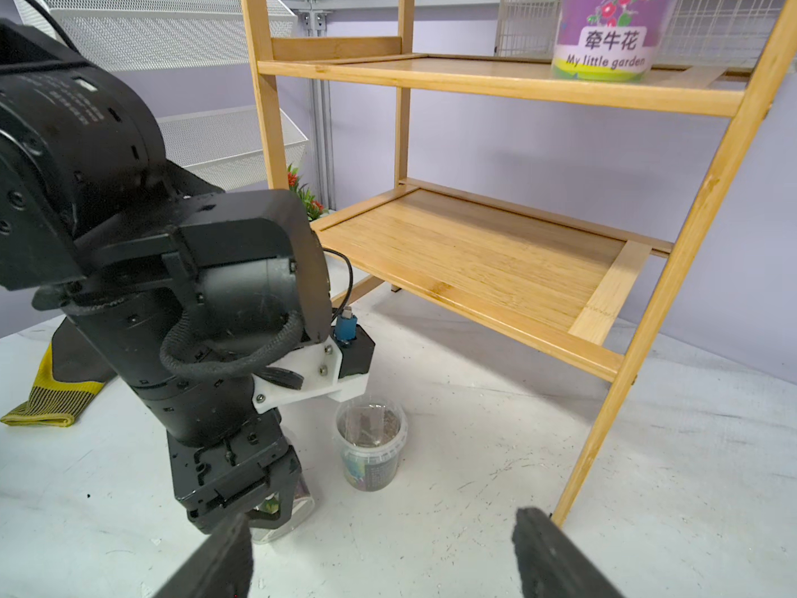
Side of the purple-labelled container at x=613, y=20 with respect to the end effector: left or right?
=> That's right.
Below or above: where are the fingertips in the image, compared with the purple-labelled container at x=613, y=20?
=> In the image, the fingertips are below the purple-labelled container at x=613, y=20.
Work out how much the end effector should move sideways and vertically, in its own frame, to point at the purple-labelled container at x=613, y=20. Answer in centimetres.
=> It's 12.0 cm to the right and 12.9 cm up in the gripper's frame.
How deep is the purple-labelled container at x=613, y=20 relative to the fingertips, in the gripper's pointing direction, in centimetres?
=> Approximately 18.0 cm.
